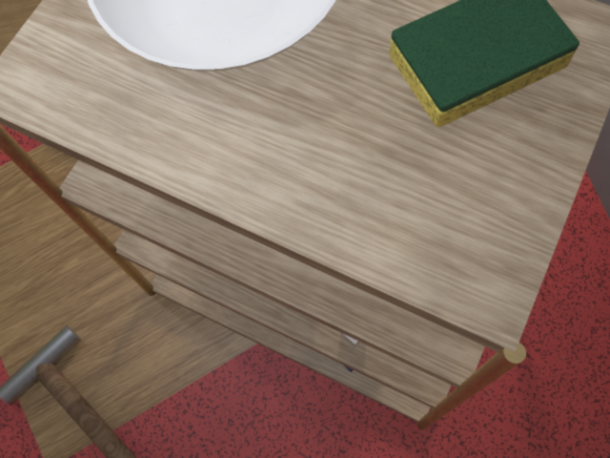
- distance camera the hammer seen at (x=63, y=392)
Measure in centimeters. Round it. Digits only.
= 80
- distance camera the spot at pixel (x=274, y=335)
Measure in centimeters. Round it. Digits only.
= 83
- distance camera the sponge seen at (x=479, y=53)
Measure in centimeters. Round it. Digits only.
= 40
